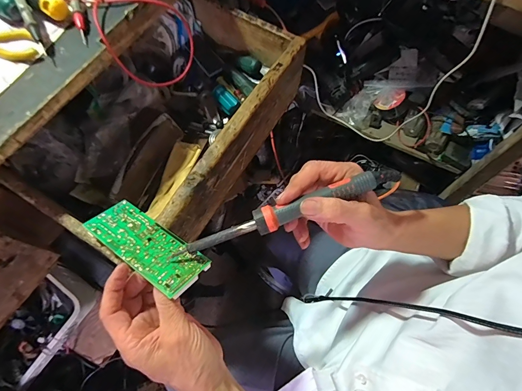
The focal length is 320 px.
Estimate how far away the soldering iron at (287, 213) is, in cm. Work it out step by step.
Edges: (168, 258), (392, 170)
Actual size across the view ≈ 23.5 cm
Size in the image = √((392 - 168)² + (258 - 170)²) = 241 px
Depth = focal length · actual size / size in the image = 320 · 23.5 / 241 = 31.2 cm
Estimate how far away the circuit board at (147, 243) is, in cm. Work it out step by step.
Edges: (105, 210), (194, 283)
Actual size across the view ≈ 12.3 cm
Size in the image = √((194 - 105)² + (283 - 210)²) = 115 px
Depth = focal length · actual size / size in the image = 320 · 12.3 / 115 = 34.2 cm
